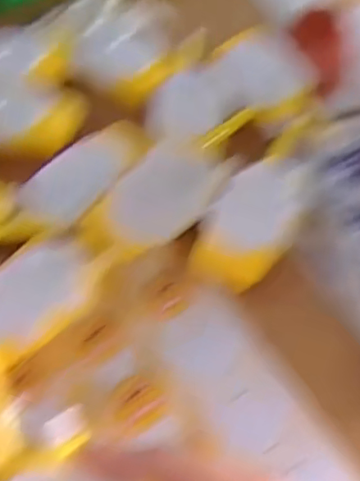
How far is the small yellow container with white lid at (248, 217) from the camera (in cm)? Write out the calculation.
Opposite edges: (291, 160), (225, 286)
Real span: about 11.5 cm
Span in pixels = sqrt((291 - 225)^2 + (286 - 160)^2) = 142 px
Focal length: about 570 px
Depth = focal length * real span / span in pixels = 570 * 11.5 / 142 = 46.2 cm
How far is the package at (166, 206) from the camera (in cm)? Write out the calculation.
Opposite edges: (107, 250), (208, 149)
Real span: about 11.5 cm
Span in pixels = sqrt((208 - 107)^2 + (250 - 149)^2) = 143 px
Depth = focal length * real span / span in pixels = 570 * 11.5 / 143 = 45.8 cm
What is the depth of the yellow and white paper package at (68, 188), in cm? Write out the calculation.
Opposite edges: (7, 241), (137, 125)
Real span: about 14.3 cm
Span in pixels = sqrt((137 - 7)^2 + (241 - 125)^2) = 174 px
Depth = focal length * real span / span in pixels = 570 * 14.3 / 174 = 46.8 cm
